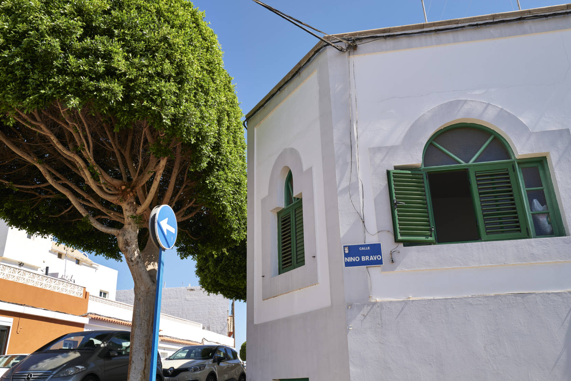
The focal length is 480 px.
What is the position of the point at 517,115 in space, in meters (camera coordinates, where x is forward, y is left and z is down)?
(7.74, -3.76, -1.22)

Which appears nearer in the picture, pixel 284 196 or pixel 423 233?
pixel 423 233

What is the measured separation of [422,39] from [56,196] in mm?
9597

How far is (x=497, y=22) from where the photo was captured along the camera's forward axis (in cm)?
815

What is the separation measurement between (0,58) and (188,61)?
11.2ft

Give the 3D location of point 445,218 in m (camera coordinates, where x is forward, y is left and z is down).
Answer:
(12.61, -4.20, 0.75)

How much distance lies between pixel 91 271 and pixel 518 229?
1456 inches

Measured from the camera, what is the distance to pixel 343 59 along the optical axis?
8.59 meters

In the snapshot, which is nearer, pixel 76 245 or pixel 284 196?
pixel 284 196

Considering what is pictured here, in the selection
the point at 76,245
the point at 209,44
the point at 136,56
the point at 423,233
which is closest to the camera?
the point at 423,233

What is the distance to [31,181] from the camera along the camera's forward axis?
12.3m

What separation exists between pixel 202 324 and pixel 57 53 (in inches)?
1575

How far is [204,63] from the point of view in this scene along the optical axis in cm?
1061

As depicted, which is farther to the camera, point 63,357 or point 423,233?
point 63,357

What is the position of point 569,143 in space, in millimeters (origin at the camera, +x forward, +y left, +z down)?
(7460, -4424, -728)

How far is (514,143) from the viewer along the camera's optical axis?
759 cm

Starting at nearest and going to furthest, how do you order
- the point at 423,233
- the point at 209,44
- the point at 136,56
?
1. the point at 423,233
2. the point at 136,56
3. the point at 209,44

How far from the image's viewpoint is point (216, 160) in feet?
36.0

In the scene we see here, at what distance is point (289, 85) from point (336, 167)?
2.64m

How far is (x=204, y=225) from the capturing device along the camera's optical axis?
46.4ft

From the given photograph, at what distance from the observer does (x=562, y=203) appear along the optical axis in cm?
723

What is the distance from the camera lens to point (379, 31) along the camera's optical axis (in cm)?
844

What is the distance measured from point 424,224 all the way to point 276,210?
3.32 m
